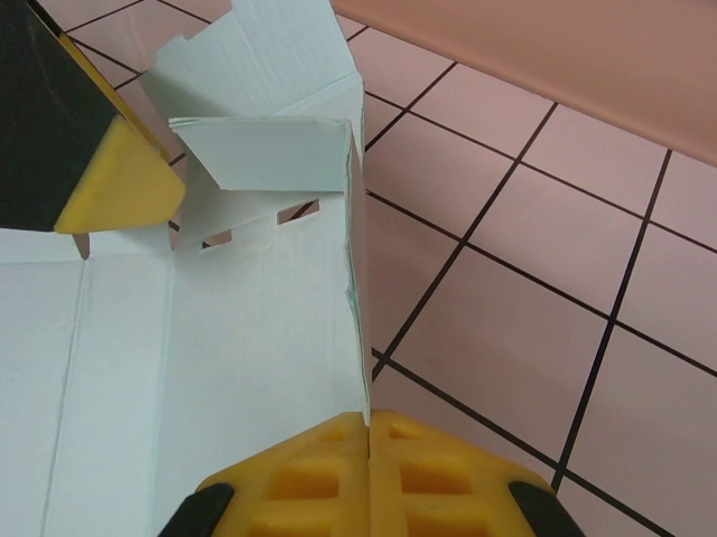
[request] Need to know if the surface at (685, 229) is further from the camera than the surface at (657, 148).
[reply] No.
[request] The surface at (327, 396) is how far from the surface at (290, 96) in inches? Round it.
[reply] 4
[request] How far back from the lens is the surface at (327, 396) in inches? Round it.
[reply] 5
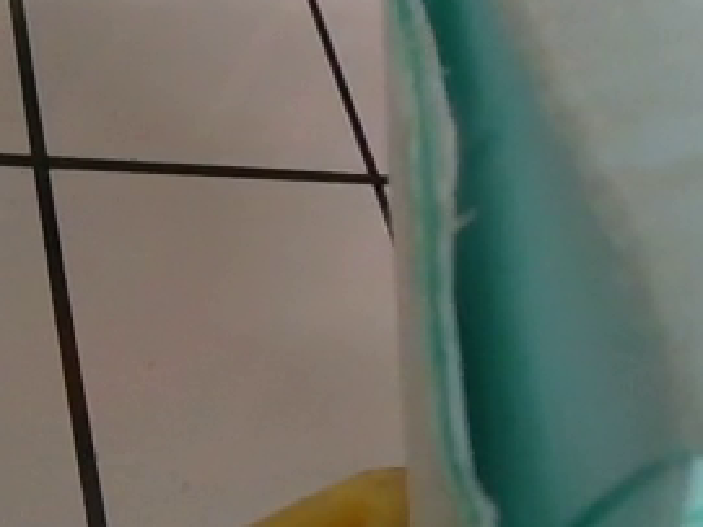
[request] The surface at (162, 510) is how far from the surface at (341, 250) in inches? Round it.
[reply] 4
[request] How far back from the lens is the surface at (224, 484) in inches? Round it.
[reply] 9
